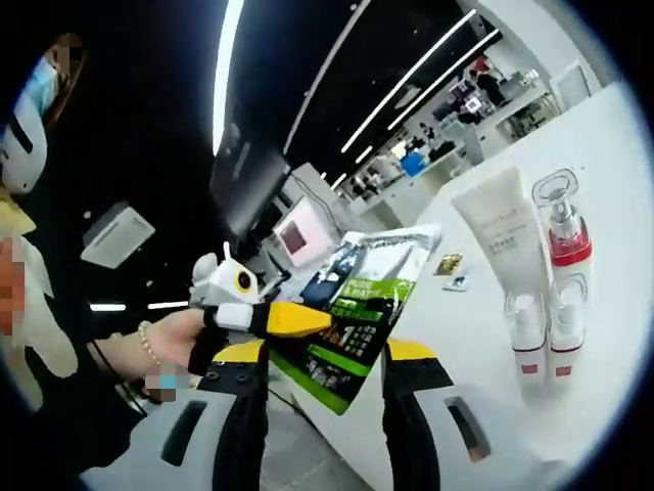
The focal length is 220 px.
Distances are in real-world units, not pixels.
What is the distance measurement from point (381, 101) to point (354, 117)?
31.15 inches

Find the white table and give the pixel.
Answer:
[603, 184]

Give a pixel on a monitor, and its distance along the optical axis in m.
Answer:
(296,235), 0.910 m

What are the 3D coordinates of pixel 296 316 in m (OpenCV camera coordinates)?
(-0.021, 0.054, 0.161)

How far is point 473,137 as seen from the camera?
1.449 metres

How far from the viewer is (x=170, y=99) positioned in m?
1.300

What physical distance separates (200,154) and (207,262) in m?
2.815

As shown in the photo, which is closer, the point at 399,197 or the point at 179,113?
the point at 179,113

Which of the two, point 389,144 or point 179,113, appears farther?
point 389,144

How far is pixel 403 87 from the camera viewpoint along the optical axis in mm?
3824

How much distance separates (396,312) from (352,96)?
448.5cm

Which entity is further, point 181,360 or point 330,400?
point 181,360

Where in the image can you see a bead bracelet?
(145,342)

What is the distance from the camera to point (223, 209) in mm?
1031

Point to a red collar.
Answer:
[565,251]

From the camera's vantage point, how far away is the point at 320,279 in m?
0.204

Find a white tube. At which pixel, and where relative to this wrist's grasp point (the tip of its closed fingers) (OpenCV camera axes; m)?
(498, 231), offset (0.114, -0.066, -0.009)

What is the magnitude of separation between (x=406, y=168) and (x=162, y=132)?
9.773 feet

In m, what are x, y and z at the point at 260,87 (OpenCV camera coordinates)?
(-0.800, -2.012, 2.101)

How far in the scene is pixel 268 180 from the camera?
69.2 centimetres

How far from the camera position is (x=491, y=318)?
0.217 metres

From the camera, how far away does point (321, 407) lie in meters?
0.301
